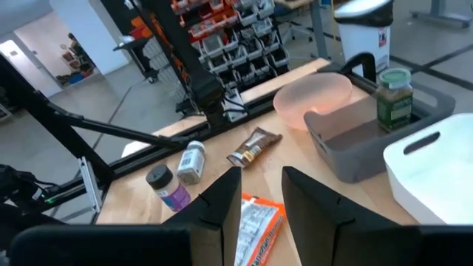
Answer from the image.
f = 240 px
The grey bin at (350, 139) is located 42 centimeters from the end effector's fingertips.
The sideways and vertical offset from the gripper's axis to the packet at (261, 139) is 4 centimeters to the right and 15 centimeters down.
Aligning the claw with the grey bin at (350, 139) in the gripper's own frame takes 21 centimeters to the right and 12 centimeters down.
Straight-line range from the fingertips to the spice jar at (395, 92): 39 centimeters.
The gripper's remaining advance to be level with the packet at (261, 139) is 42 centimeters.
